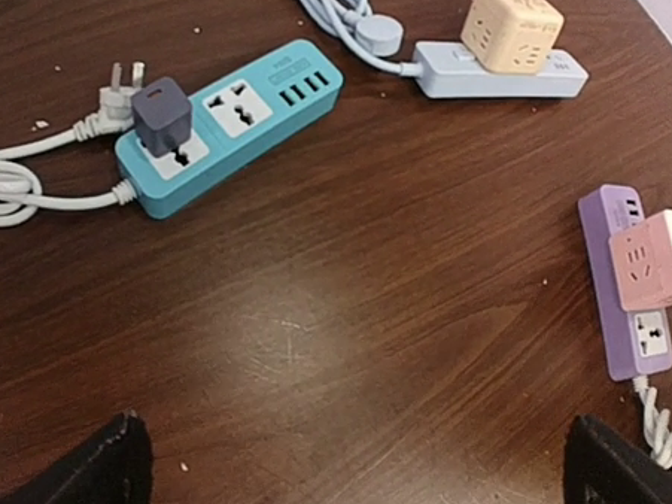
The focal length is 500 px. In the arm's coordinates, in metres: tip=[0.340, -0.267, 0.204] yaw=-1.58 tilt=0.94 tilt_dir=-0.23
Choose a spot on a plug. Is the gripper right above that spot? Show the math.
Plug: pixel (158, 106)
Where the gripper would land: (256, 434)
Gap right in the picture ≈ -0.074 m
Gap up in the picture ≈ 0.162 m
Picture right, in the arm's axes = (cos(yaw), sin(yaw)) = (cos(-1.58), sin(-1.58)) = (-0.009, -1.000)
Picture up, in the arm's axes = (-sin(yaw), cos(yaw)) = (1.000, -0.009)
Move = gap right * picture right + gap up * picture up = -0.074 * (-0.009, -1.000) + 0.162 * (1.000, -0.009) = (0.163, 0.073) m
Goal = tip + move = (0.340, -0.267) + (0.163, 0.073) = (0.503, -0.194) m
Distance to move = sqrt(0.163^2 + 0.073^2) = 0.179 m
Lined up (within 0.02 m)? 0.179 >= 0.02, so no
